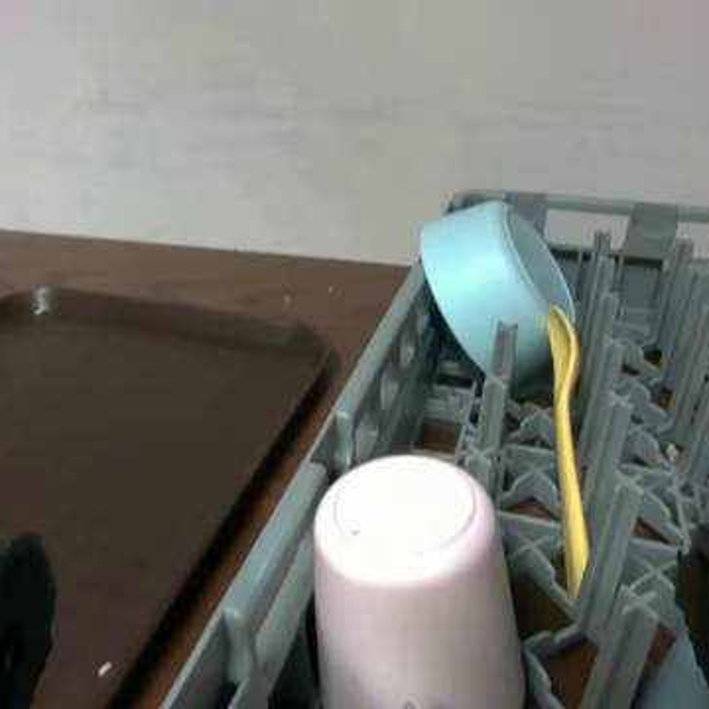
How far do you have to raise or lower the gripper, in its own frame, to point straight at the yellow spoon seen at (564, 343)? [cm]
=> 6.9 centimetres down
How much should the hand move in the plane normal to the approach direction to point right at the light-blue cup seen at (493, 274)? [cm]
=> 7.5 centimetres to the right, 3.7 centimetres down
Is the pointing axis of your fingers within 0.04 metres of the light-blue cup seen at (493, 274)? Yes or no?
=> No
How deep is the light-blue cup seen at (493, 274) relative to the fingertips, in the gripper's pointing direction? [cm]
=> 26.7 centimetres
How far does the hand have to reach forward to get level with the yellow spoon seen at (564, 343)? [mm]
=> 246 millimetres
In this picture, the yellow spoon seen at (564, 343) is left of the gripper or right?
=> Right
